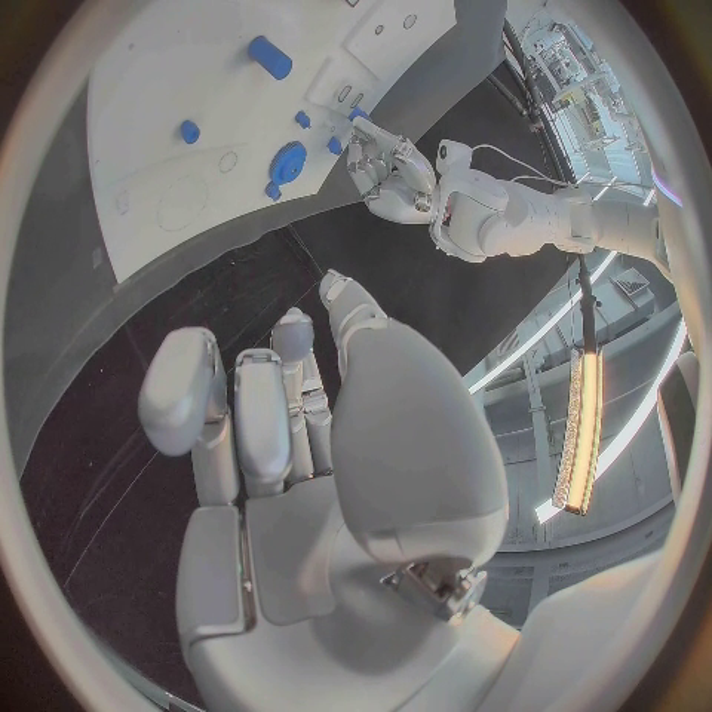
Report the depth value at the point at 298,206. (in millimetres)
390 millimetres
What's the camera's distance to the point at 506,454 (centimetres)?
215 centimetres
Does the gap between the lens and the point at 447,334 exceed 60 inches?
No
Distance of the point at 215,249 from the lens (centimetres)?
27 centimetres
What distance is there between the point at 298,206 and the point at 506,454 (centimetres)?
321 centimetres
